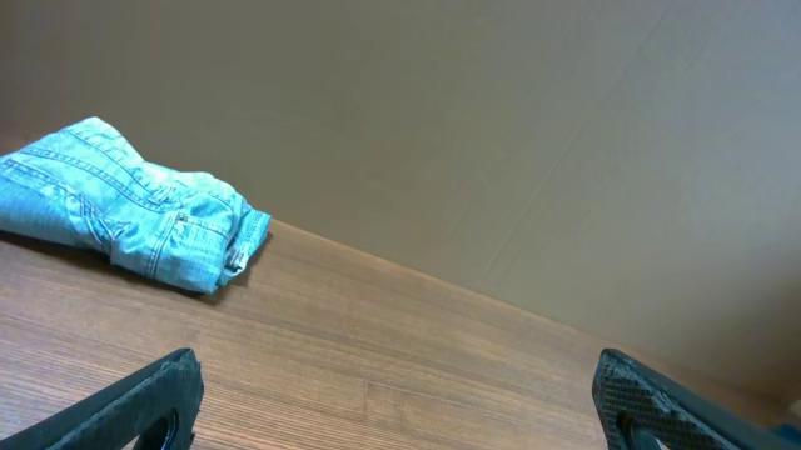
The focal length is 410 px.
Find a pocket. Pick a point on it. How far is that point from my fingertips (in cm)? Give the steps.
Where the fingertips would meet: pixel (396, 369), depth ≈ 9.5 cm
Pocket: pixel (48, 213), depth ≈ 35.5 cm
Ahead = object depth - fingertip depth = 35.5 - 9.5 = 26.0 cm
Right of the fingertips ≈ -31.1 cm
Down from the fingertips ≈ -4.5 cm
Distance = sqrt(ahead^2 + right^2 + down^2) = sqrt(26.0^2 + (-31.1)^2 + (-4.5)^2) = 40.8 cm
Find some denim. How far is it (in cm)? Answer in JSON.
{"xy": [93, 199], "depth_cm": 38.8}
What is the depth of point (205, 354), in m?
0.344
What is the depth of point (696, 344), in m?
0.758
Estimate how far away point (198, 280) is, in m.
0.389
